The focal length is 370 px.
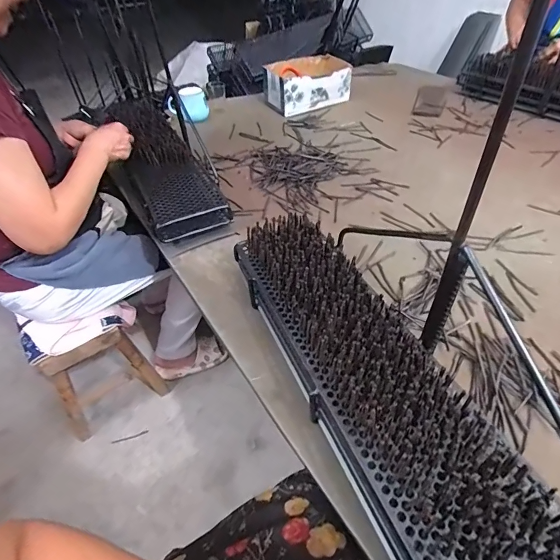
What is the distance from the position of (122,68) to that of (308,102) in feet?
2.785

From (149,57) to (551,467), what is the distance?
159.3 centimetres

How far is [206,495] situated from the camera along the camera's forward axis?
0.885 meters

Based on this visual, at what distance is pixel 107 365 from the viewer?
3.840 feet

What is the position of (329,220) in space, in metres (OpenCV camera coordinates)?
(0.103, -0.124, 0.783)

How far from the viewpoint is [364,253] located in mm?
706

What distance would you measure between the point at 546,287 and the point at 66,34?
2.349 meters

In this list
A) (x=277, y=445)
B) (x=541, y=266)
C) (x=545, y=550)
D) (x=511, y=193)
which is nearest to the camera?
(x=545, y=550)

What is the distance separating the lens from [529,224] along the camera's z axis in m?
0.754

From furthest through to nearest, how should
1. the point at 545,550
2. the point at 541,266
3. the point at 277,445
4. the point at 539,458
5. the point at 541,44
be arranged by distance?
the point at 541,44 > the point at 277,445 > the point at 541,266 > the point at 539,458 > the point at 545,550

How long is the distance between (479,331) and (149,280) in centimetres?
67.4

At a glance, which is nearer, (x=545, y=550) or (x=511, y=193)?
(x=545, y=550)

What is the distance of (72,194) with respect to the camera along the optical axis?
65.5 cm

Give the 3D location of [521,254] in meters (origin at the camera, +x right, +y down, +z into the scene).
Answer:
(0.444, -0.047, 0.689)

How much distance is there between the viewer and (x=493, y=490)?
32.3 centimetres

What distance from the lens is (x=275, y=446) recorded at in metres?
0.939

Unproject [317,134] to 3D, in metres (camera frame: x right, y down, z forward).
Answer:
(0.113, -0.443, 1.142)

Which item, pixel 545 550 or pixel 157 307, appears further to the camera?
pixel 157 307

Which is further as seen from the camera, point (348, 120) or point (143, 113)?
point (348, 120)

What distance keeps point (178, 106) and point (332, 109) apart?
2.045 ft

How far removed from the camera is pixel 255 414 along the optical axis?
3.270 feet

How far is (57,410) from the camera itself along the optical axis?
1.033m

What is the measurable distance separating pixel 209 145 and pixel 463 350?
844mm
